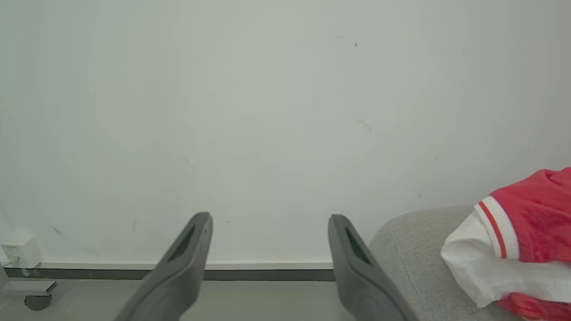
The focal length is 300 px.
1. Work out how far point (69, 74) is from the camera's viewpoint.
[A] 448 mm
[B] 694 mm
[B]
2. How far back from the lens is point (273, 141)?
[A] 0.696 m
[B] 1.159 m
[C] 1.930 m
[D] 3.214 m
[A]
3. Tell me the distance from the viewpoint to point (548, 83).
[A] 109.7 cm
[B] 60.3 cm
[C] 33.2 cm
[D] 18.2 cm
[B]
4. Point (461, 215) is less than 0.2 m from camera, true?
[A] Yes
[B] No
[B]
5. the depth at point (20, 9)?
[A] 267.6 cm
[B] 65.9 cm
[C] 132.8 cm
[B]
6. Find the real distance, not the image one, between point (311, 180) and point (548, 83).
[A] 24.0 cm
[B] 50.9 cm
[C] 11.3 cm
[B]
